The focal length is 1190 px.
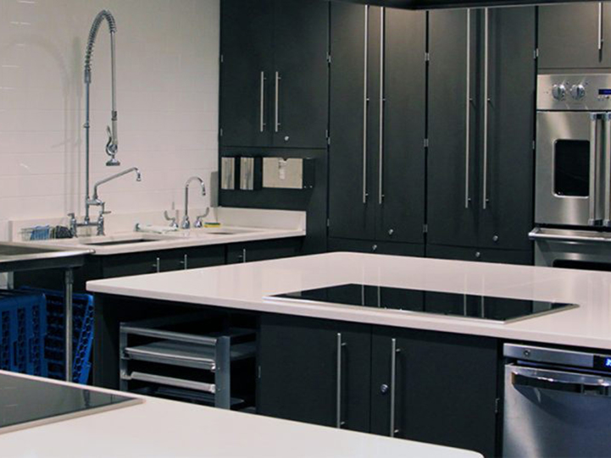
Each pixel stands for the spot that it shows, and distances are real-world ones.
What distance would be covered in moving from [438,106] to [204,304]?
2906mm

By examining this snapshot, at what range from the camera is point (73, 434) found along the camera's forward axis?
1883 mm

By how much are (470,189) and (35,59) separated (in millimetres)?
2299

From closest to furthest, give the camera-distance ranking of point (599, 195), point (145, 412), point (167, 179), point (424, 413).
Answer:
point (145, 412), point (424, 413), point (599, 195), point (167, 179)

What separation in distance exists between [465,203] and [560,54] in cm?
91

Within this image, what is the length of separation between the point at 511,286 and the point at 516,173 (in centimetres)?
215

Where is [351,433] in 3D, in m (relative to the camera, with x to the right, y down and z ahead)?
(0.07, 0.33, 1.94)

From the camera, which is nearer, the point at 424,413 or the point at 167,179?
the point at 424,413

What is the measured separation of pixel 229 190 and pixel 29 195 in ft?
4.84

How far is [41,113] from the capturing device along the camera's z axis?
6.02m

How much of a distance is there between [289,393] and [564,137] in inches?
104

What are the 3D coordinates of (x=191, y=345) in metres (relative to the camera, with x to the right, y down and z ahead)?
(-0.38, 0.39, 3.99)

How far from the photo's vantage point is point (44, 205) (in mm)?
6044

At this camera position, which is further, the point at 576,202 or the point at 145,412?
the point at 576,202

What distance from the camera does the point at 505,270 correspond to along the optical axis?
4.44 meters

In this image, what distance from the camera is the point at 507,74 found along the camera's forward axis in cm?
597

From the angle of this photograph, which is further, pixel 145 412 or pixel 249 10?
pixel 249 10

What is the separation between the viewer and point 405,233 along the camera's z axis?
20.9ft

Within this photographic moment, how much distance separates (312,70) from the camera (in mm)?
6671

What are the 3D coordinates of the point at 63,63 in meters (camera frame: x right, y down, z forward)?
(-1.24, -0.85, 6.13)

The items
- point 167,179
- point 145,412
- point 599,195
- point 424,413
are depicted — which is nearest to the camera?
point 145,412

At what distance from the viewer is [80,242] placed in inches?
235

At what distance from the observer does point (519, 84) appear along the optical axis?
5938mm
